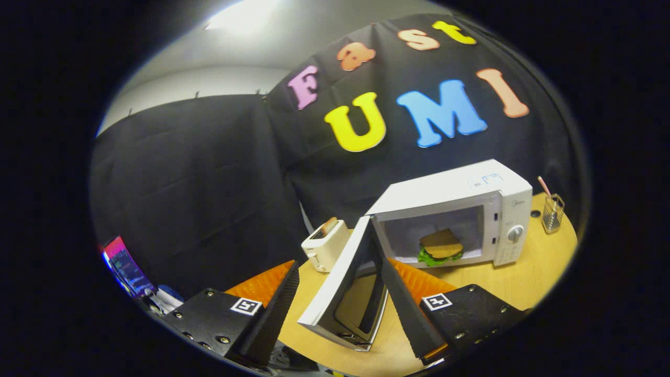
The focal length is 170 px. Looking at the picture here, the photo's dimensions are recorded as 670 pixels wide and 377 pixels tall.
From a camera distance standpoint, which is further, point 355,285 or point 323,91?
point 323,91

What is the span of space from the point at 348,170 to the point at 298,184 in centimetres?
38.3

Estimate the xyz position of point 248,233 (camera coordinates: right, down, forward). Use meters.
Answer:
(-0.506, 0.245, 0.840)

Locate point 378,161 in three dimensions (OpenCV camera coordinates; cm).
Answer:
(18.9, -19.1, 81.7)

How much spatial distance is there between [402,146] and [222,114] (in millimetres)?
1157

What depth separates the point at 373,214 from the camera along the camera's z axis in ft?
1.39

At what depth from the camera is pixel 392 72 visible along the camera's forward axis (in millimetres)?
599

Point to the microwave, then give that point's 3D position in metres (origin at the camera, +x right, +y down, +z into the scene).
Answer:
(450, 210), at (0.235, 0.036, 0.310)

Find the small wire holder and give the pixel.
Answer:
(553, 212)

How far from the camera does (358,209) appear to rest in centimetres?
96.0

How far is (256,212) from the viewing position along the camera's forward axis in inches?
35.55

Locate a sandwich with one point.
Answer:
(440, 245)

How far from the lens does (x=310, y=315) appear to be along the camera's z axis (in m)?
0.15

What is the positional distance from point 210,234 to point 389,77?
4.216 feet

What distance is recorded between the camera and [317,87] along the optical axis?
84.3 cm

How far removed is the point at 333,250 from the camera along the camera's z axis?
58.2cm

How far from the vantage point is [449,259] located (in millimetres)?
356

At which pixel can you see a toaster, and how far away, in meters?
[325,245], 0.560 meters

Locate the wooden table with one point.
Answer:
(523, 283)

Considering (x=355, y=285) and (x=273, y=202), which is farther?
(x=273, y=202)

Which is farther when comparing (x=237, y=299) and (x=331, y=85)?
(x=331, y=85)

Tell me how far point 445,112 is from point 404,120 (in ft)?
0.67
